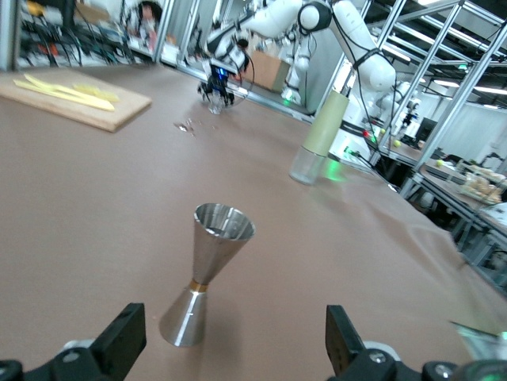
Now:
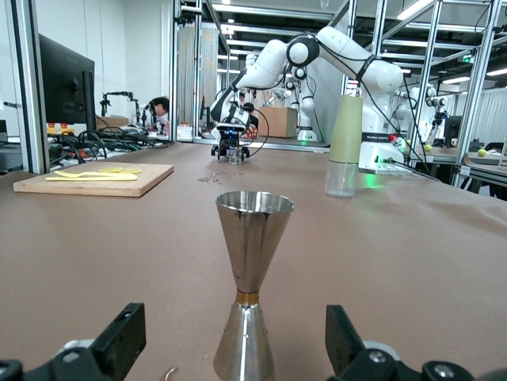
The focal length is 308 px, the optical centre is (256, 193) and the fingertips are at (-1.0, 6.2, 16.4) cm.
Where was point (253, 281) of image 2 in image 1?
[207, 277]
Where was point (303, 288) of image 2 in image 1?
[243, 271]
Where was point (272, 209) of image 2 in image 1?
[237, 230]
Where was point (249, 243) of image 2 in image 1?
[211, 254]
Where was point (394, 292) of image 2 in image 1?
[314, 291]
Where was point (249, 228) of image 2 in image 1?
[214, 245]
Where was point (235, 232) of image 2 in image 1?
[203, 244]
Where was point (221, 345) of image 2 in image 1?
[168, 313]
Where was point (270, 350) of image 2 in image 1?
[205, 324]
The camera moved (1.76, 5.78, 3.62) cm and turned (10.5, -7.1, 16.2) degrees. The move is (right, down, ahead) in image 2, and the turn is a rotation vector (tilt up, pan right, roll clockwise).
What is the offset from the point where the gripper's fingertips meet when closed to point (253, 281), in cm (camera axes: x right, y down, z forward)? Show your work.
In image 1: (207, 277)
Lens distortion: small
Corrected for the turn = (207, 277) rotated by (-10.5, 7.1, -16.2) degrees = (278, 346)
Disparity in y = 346 - 281 = 65 px
Pixels from centre = 346 - 193 = 153 px
Depth = (focal length × move down - pixels from centre × move ahead) / disparity = (308 × 5.78 - 153 × 3.62) / 65 = (1780.24 - 553.86) / 65 = 1226.38 / 65 = 18.9 cm
Right of the camera = (x - centre x) × depth / focal length = (253 - 256) × 18.9 / 308 = -0.2 cm
Down from the camera = (y - centre y) × depth / focal length = (281 - 193) × 18.9 / 308 = 5.4 cm
Offset = (right, down, depth) - fingertips = (-0.2, 5.4, 18.9) - (-1.0, 6.2, 16.4) = (0.8, -0.8, 2.5) cm
Between the fingers? no
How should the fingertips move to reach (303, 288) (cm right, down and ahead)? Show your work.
In image 1: (243, 271)
Lens distortion: small
Corrected for the turn = (243, 271) rotated by (-10.5, 7.1, -16.2) degrees = (314, 330)
Disparity in y = 330 - 288 = 42 px
Pixels from centre = 330 - 193 = 137 px
Depth = (focal length × move down - pixels from centre × move ahead) / disparity = (308 × 5.78 - 137 × 3.62) / 42 = (1780.24 - 495.94) / 42 = 1284.3 / 42 = 30.6 cm
Right of the camera = (x - centre x) × depth / focal length = (303 - 256) × 30.6 / 308 = 4.7 cm
Down from the camera = (y - centre y) × depth / focal length = (288 - 193) × 30.6 / 308 = 9.4 cm
Offset = (right, down, depth) - fingertips = (4.7, 9.4, 30.6) - (-1.0, 6.2, 16.4) = (5.7, 3.2, 14.2) cm
Between the fingers? no
